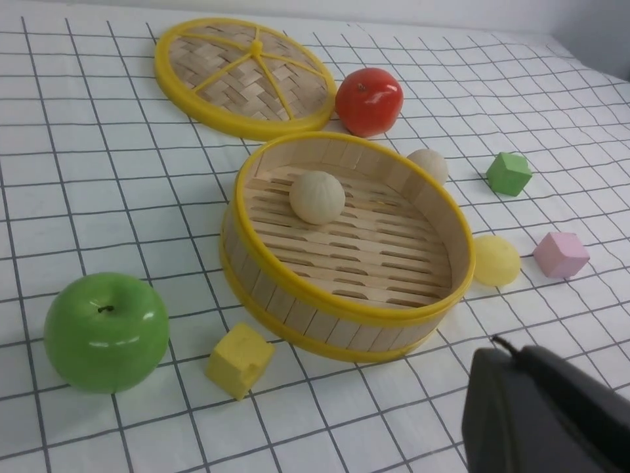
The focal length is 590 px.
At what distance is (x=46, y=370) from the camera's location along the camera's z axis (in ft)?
1.31

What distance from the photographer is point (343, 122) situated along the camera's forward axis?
2.287ft

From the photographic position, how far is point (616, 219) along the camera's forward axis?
0.79 meters

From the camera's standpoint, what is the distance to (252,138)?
646 millimetres

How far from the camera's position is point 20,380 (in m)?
0.39

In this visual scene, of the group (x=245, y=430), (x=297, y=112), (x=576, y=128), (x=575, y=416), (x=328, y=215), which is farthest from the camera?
(x=576, y=128)

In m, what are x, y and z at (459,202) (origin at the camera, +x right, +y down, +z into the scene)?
(0.165, -0.040, 0.693)

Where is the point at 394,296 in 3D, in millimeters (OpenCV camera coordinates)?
(67, 51, 509)

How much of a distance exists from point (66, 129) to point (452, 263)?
0.39 metres

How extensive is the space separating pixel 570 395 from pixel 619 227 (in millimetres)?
763

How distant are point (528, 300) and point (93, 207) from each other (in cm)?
43.5

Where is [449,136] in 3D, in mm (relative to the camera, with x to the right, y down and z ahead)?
(175, -130, 788)

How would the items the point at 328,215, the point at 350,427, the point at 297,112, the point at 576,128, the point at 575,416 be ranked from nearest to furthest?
the point at 575,416 < the point at 350,427 < the point at 328,215 < the point at 297,112 < the point at 576,128

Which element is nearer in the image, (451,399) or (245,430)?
(245,430)

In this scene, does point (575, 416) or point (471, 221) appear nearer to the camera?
point (575, 416)

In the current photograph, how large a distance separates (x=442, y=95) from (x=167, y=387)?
60.7 cm

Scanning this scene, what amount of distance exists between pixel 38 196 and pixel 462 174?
0.48 metres

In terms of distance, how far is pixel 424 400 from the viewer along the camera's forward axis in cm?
49.1

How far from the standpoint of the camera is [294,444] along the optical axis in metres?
0.43

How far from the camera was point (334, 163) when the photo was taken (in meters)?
0.59

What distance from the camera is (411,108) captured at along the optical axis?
0.81 metres

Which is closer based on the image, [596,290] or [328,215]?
[328,215]

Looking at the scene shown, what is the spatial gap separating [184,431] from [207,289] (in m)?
0.13
